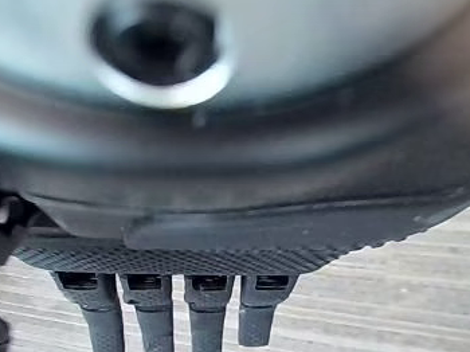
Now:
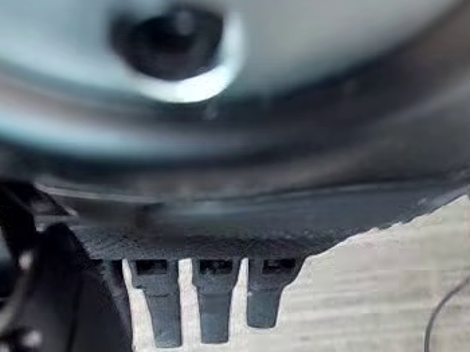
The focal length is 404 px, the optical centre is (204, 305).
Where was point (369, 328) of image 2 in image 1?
out of view
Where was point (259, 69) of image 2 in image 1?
moved
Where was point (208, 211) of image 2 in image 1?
moved
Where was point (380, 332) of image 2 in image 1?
out of view
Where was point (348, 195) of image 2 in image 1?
on the gripper
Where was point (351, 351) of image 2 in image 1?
out of view
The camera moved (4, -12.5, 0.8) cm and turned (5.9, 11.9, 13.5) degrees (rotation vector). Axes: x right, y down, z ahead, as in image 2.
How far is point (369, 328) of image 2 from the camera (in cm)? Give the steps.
Match in image 1: out of view, so can't triangulate
Estimated depth ≈ 58.3 cm
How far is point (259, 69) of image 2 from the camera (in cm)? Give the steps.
Match in image 1: it moved, so can't triangulate
Estimated depth ≈ 4.6 cm
